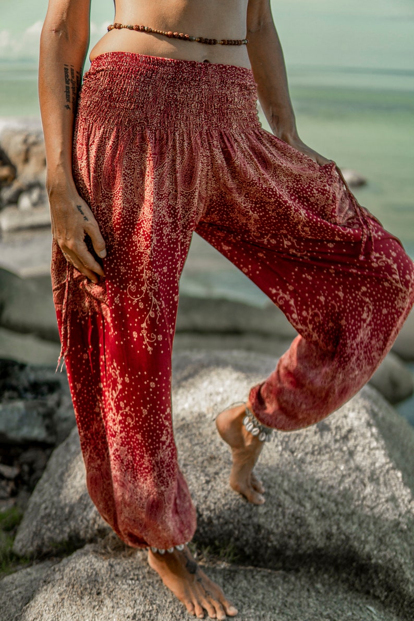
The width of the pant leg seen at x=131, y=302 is 0.2 m.
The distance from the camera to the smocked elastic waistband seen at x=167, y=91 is 1.7 m.
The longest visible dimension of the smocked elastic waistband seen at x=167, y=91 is 0.3 m.
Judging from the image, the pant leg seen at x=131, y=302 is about 0.9 m long.
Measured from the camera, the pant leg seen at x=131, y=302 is 1.7 m away.
